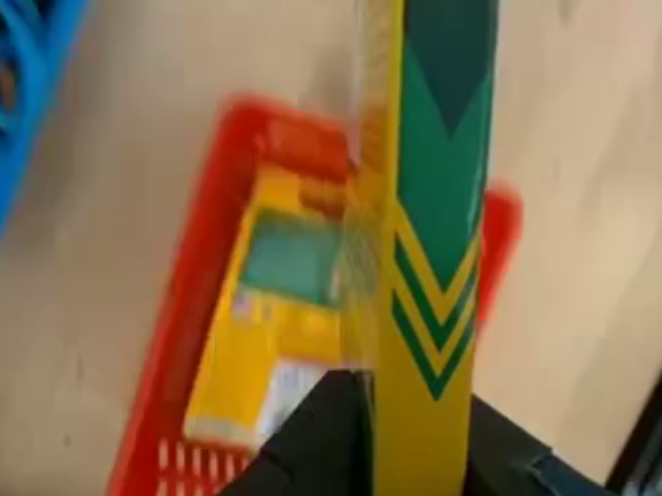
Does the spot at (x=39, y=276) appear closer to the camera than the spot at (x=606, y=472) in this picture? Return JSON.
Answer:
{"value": true}
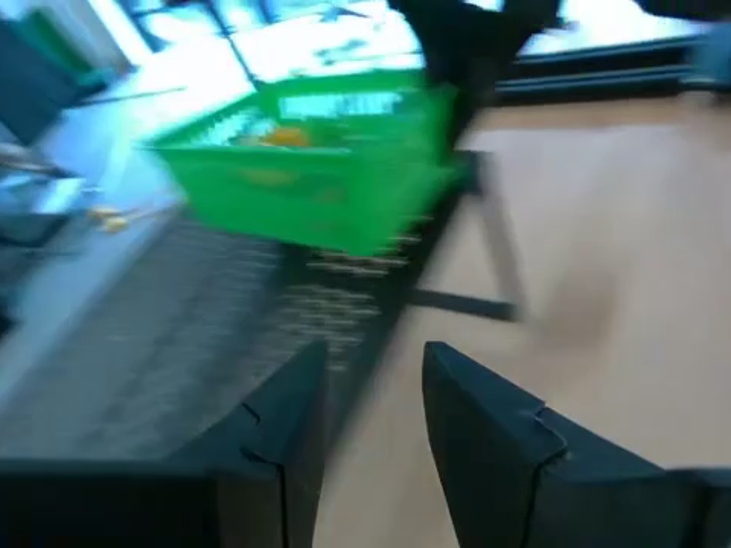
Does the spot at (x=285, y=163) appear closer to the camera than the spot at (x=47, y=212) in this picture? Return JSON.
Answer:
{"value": true}
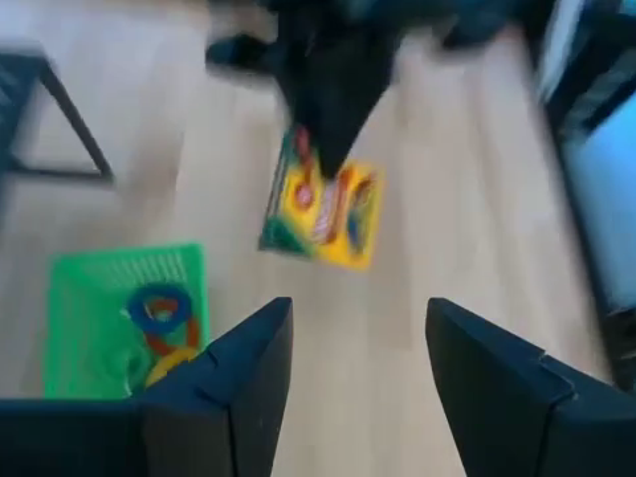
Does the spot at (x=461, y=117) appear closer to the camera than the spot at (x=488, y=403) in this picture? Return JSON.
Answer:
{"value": false}
